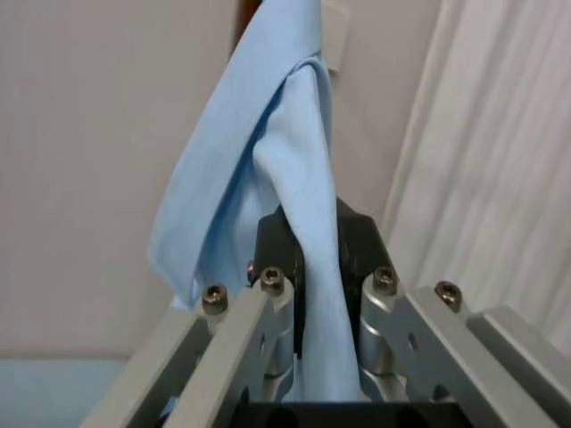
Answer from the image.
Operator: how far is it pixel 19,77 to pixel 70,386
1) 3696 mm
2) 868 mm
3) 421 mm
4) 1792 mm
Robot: 3
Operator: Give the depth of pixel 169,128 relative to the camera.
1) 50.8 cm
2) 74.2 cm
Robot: 1
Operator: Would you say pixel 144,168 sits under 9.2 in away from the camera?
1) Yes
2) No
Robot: 2
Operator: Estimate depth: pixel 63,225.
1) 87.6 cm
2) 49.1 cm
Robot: 2
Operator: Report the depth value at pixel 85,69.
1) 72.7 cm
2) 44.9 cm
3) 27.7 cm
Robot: 2
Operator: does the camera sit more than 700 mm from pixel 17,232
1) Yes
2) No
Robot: 2
